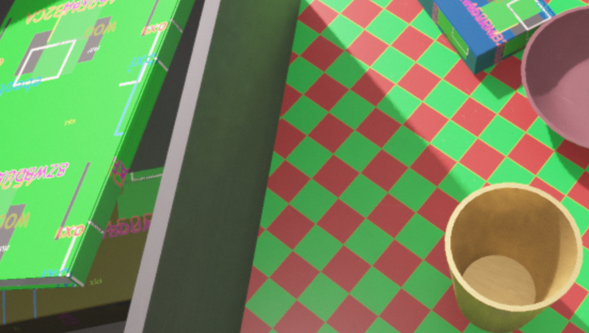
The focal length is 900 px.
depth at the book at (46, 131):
53.5 cm.
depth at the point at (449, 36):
69.9 cm.
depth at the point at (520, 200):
56.0 cm.
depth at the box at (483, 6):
68.7 cm.
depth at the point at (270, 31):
61.9 cm.
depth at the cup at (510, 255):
61.7 cm.
